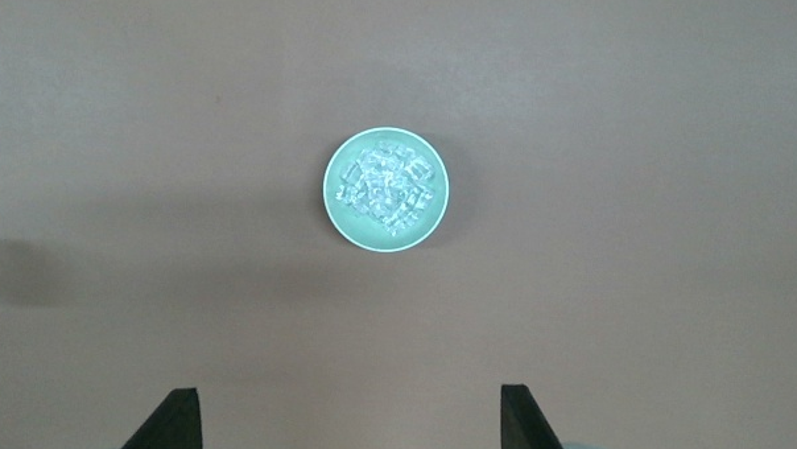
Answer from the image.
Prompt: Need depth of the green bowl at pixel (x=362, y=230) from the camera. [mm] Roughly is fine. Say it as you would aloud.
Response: Five hundred seventy-eight millimetres

